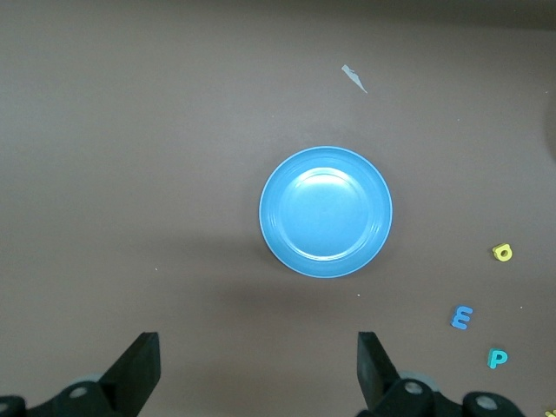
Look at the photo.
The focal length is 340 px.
What's the distance to point x=229, y=206 from the camera position in centimetres? A rough figure will do. Digits only.
53
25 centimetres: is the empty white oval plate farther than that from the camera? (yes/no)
no empty white oval plate in view
Can you see the blue plate? (yes/no)
yes
Please report the distance between the lens and point x=441, y=107. Measure in centimetres. A rough figure will do. Digits only.
51
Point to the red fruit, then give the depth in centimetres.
not in view
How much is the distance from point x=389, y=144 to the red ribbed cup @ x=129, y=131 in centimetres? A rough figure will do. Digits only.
can't see any red ribbed cup
